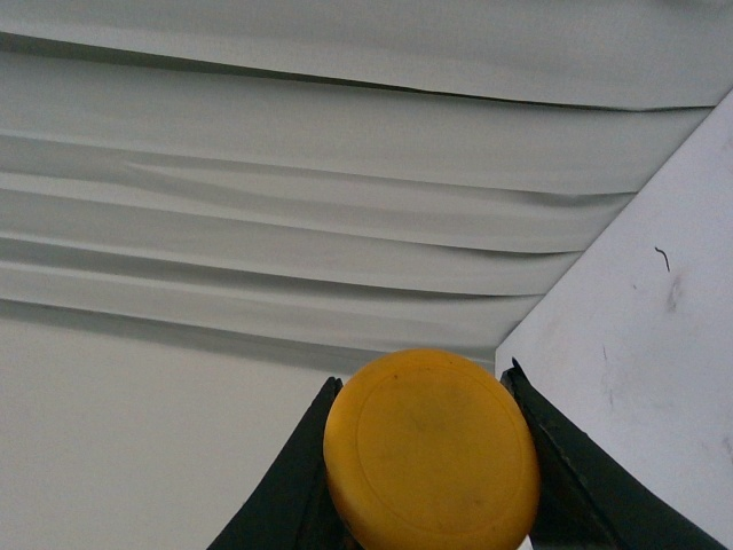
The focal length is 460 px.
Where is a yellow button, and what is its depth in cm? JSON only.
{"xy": [428, 449], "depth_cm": 7.2}
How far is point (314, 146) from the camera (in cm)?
39.9
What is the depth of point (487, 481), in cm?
7.0
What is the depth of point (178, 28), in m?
0.307
